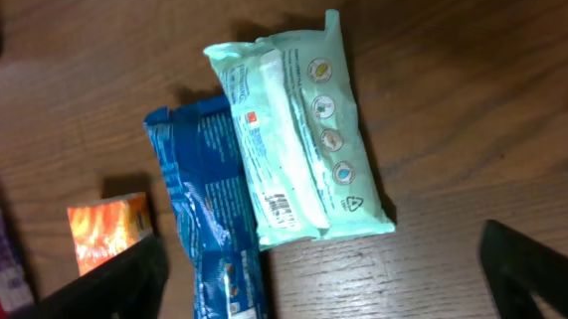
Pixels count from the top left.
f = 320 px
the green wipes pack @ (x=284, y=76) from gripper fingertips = 9.8 centimeters.
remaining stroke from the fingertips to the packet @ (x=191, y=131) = 10.6 centimeters.
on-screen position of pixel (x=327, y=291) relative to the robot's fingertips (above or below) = Below.
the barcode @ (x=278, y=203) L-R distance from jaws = 2.1 centimeters to the left.
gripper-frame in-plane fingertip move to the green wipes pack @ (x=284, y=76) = 1.6 centimeters to the left; 3.2 centimeters up.
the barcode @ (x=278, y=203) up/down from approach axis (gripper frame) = 4.0 centimeters down.
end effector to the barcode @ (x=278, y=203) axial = 8.2 centimeters.
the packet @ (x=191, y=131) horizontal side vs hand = Left.
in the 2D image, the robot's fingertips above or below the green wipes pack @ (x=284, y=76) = Below.
